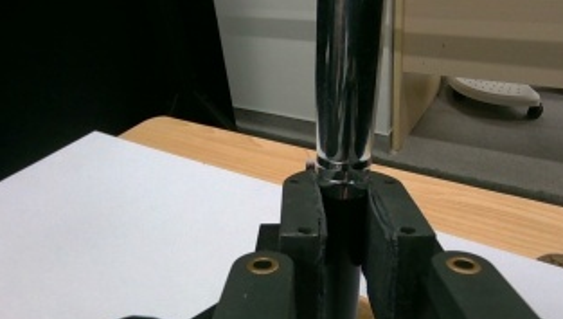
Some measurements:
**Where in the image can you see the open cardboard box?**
I can't tell, because I don't see any open cardboard box.

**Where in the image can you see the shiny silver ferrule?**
column 346, row 82

